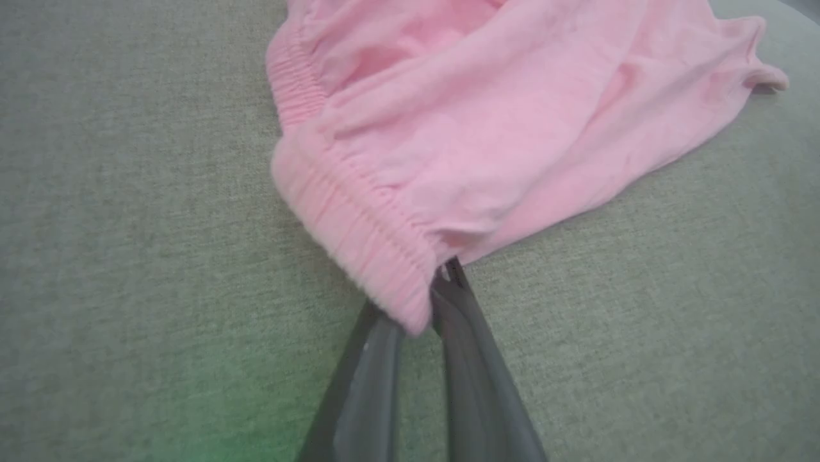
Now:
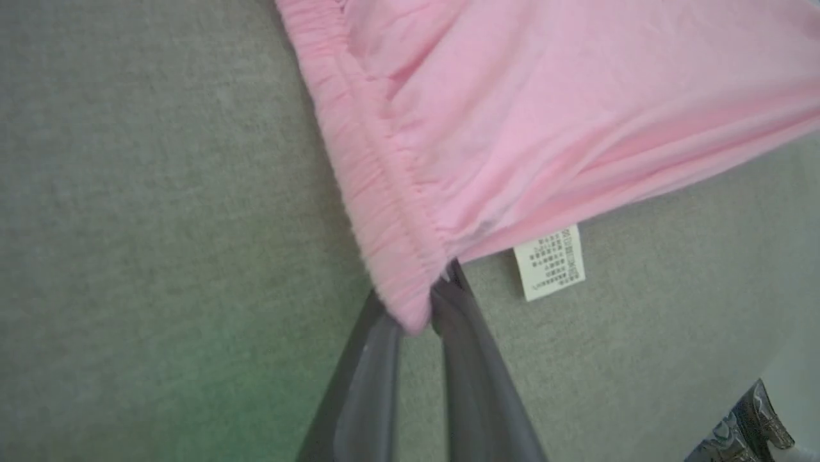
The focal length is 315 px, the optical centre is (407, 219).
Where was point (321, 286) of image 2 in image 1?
[266, 243]
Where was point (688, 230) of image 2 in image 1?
[711, 225]
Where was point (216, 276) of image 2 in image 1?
[169, 226]
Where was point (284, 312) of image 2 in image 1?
[223, 264]
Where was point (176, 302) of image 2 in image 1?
[126, 245]
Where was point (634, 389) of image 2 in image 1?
[676, 416]
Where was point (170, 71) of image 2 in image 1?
[180, 80]
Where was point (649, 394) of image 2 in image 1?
[703, 427]
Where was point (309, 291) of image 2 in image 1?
[253, 247]
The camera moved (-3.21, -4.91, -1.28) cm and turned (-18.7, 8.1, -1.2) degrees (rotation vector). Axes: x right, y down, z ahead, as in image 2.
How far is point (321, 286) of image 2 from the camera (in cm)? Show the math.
Same point in image 1: (266, 243)
Lens distortion: small
Without the rotation = (266, 243) rotated by (18.7, -8.1, 1.2) degrees = (203, 132)
Shift in y = 132 - 286 = -154 px
Pixels from centre = 132 - 219 = -87 px
Depth = (focal length · move down - pixels from centre · move ahead) / shift = (315 · (-4.91) - (-87) · (-1.28)) / (-154) = (-1546.65 - 111.36) / (-154) = -1658.01 / (-154) = 10.8 cm
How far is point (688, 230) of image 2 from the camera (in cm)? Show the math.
Same point in image 1: (711, 225)
Lens distortion: too large to triangulate
Depth by eye ≈ 16.6 cm
